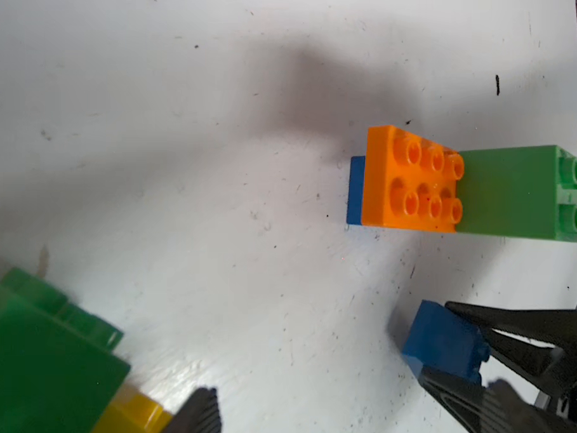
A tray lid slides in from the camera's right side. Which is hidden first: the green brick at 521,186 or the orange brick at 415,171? the green brick
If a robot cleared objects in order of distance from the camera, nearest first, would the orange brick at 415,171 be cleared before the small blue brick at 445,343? yes
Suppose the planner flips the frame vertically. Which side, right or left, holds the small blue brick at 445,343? right
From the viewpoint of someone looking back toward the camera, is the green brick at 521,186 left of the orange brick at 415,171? yes
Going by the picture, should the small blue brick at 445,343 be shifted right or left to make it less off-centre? left
